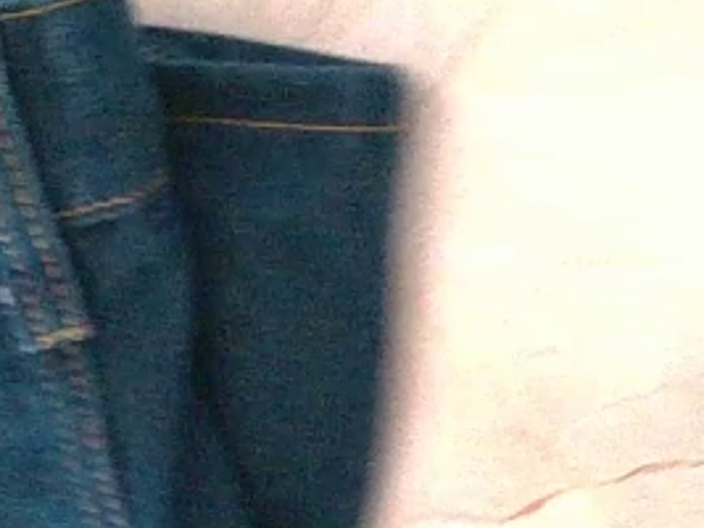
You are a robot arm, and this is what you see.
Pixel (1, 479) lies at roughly 8.1 inches from the camera.
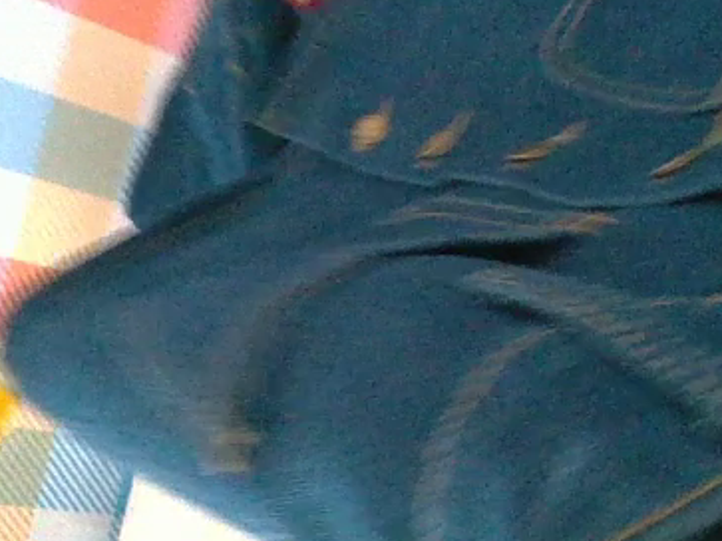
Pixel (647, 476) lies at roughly 3.1 inches from the camera.
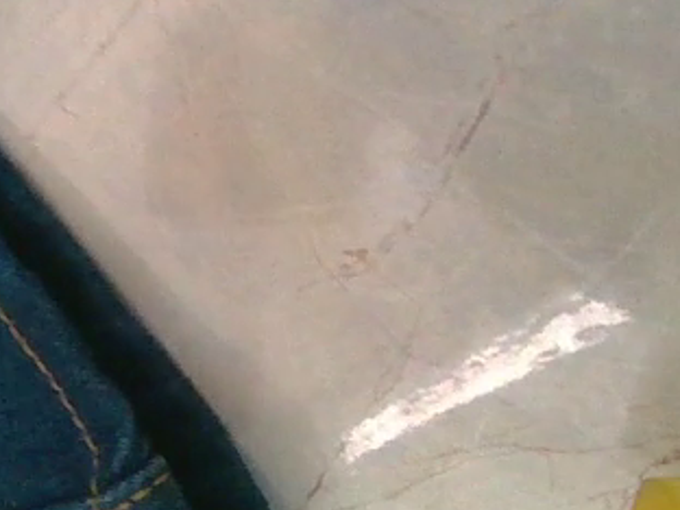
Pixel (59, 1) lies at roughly 3.8 inches from the camera.
